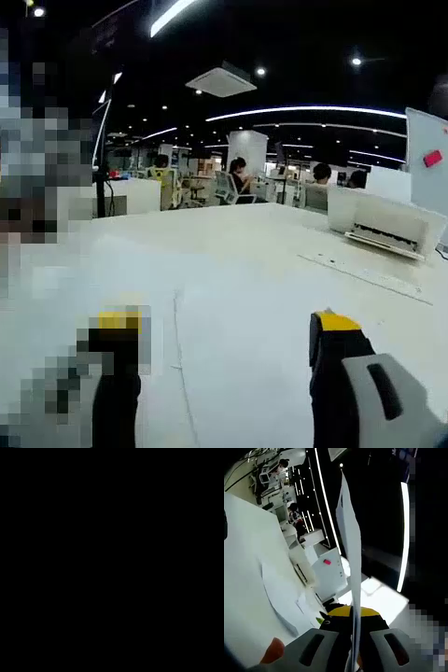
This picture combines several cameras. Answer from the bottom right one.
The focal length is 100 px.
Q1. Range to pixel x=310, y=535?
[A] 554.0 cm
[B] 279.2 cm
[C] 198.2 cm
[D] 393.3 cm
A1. [A]

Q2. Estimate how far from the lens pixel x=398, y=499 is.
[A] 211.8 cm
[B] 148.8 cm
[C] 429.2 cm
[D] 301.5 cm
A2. [B]

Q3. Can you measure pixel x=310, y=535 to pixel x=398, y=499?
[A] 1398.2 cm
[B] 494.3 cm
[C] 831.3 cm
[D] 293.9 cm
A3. [B]

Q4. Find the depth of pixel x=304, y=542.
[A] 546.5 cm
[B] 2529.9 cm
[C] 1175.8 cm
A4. [A]

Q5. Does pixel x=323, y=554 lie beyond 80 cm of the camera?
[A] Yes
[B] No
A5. [A]

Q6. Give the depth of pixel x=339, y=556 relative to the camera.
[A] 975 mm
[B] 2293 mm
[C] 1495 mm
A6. [C]

